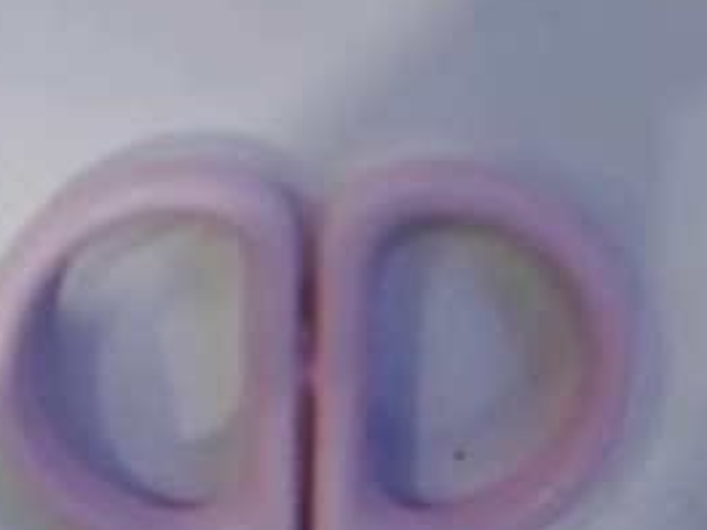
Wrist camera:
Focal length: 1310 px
**Question:** Along the viewing direction, how far away is the pink scissors at (309, 400)? (Unit: centimetres)
**Answer:** 11.0 cm.

**Question:** Tell me the distance from the camera to the point at (392, 525). (Unit: centimetres)
**Answer:** 11.2 cm.

**Question:** Find the real distance, not the image one, between the pink scissors at (309, 400) and the point at (611, 293). (Unit: centimetres)
**Answer:** 2.7 cm.

**Question:** Work out how far the point at (611, 293) is from the camera's viewpoint. (Unit: centimetres)
**Answer:** 11.0 cm.

